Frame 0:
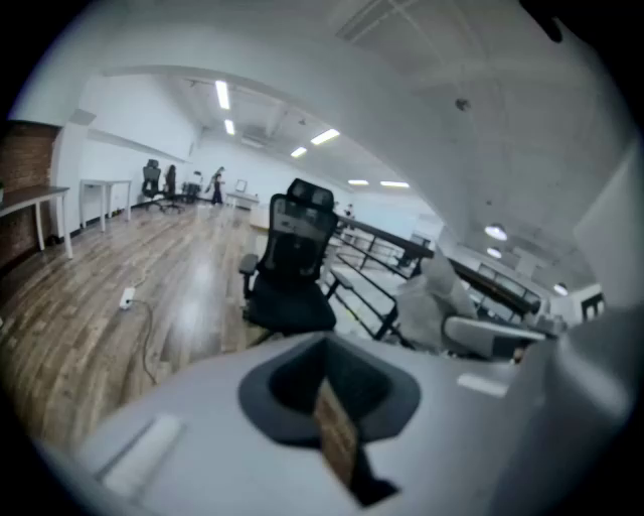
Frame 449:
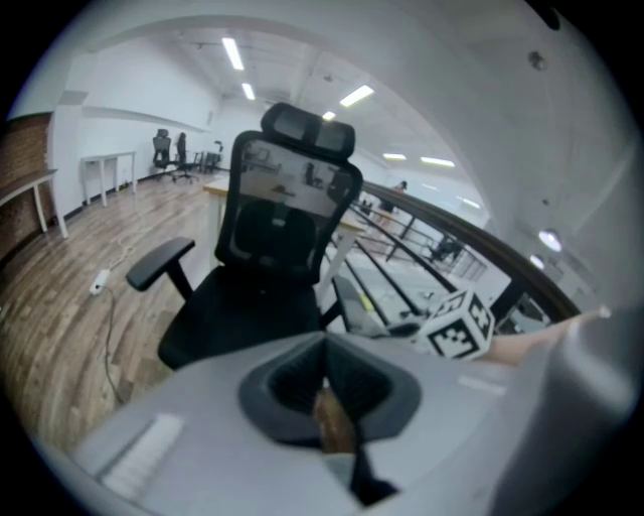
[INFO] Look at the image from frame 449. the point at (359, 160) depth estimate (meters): 5.04
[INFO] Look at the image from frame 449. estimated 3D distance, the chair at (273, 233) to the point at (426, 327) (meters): 0.55
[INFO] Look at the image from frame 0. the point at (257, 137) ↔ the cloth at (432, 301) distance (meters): 6.99
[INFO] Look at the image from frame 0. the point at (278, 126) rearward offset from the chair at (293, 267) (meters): 2.79
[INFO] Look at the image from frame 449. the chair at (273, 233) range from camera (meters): 0.56
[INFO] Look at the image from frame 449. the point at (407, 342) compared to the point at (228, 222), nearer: point at (407, 342)
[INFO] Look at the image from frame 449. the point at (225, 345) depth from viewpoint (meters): 0.35
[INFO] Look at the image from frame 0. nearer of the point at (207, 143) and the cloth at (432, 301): cloth at (432, 301)
